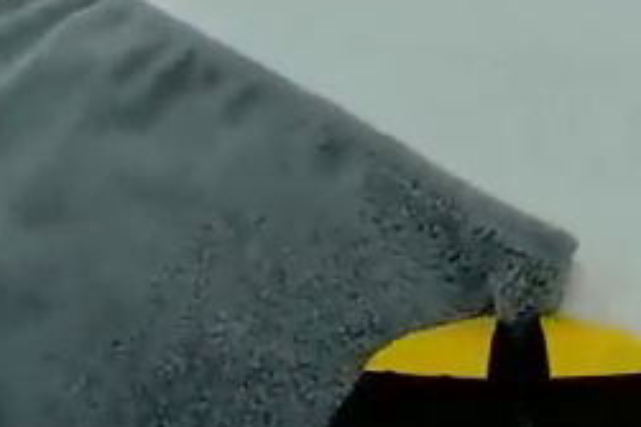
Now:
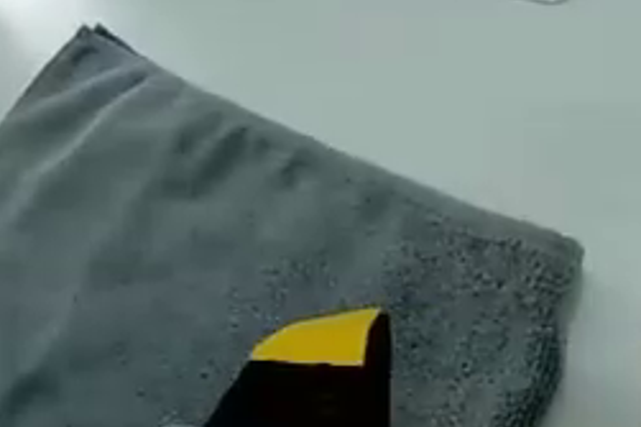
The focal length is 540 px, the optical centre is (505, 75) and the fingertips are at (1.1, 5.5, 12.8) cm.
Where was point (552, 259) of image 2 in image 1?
[533, 260]
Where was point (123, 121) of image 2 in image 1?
[74, 42]
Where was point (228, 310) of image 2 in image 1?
[150, 267]
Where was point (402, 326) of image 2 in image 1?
[349, 307]
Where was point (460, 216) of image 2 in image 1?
[435, 184]
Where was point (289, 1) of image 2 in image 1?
out of view
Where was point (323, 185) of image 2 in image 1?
[272, 124]
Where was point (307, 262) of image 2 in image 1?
[243, 216]
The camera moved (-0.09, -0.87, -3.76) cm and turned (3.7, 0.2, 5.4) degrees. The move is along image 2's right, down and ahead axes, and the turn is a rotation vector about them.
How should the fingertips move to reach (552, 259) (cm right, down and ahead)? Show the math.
Same point in image 1: (533, 260)
Lens distortion: too large to triangulate
Estimated depth ≈ 16.8 cm
Right of the camera ≈ 1.5 cm
Down from the camera ≈ 6.0 cm
Offset = (right, down, depth) − fingertips = (1.5, 6.0, 16.8) − (1.1, 5.5, 12.8) = (0.4, 0.5, 4.0) cm
Between the fingers? no
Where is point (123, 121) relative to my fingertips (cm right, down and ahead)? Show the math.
Same point in image 1: (74, 42)
Lens distortion: too large to triangulate
Estimated depth ≈ 23.7 cm
Right of the camera ≈ -20.6 cm
Down from the camera ≈ 2.5 cm
Offset = (right, down, depth) − fingertips = (-20.6, 2.5, 23.7) − (1.1, 5.5, 12.8) = (-21.7, -3.0, 10.9) cm
Between the fingers? no
